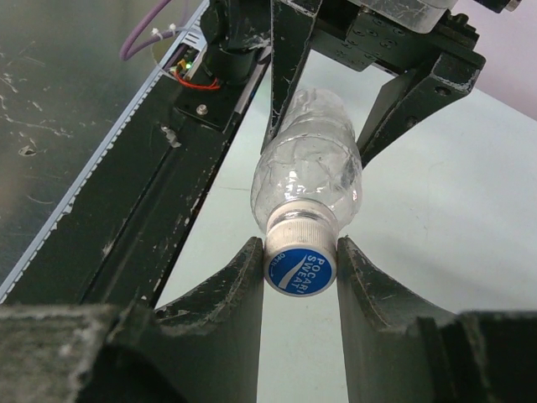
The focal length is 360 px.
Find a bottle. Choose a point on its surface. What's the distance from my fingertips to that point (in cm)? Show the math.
Where the fingertips would meet: at (300, 245), depth: about 14.9 cm
Bottle: at (305, 193), depth: about 17.0 cm
Ahead = object depth - fingertip depth = 17.0 - 14.9 = 2.1 cm
Right of the fingertips: about 0.2 cm
Down from the fingertips: about -2.2 cm
Straight-line distance = sqrt(ahead^2 + right^2 + down^2) = sqrt(2.1^2 + 0.2^2 + (-2.2)^2) = 3.0 cm
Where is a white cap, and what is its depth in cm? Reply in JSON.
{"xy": [300, 243], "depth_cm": 13.8}
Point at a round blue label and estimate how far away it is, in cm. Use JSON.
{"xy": [300, 268], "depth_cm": 14.2}
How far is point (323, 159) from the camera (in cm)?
18.3
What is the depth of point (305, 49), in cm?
17.7
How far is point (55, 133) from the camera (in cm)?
40.5
